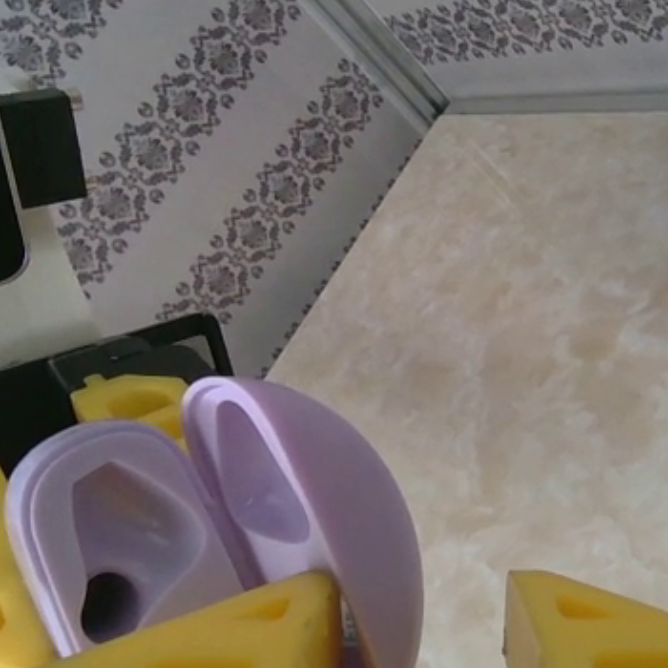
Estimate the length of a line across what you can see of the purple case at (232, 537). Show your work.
True size ≈ 5.2 cm
Endpoints: (14, 473), (421, 593)
Size in the image = √((421 − 14)² + (593 − 473)²) = 424 px
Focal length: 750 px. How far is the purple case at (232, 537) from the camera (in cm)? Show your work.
Depth = focal length × true size / size in the image = 750 × 5.2 / 424 = 9.2 cm
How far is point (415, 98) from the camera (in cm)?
86.1
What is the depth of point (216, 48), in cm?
74.0
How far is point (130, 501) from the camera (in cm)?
10.1
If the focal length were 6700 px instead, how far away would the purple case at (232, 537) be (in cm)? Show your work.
Depth = focal length × true size / size in the image = 6700 × 5.2 / 424 = 82.2 cm
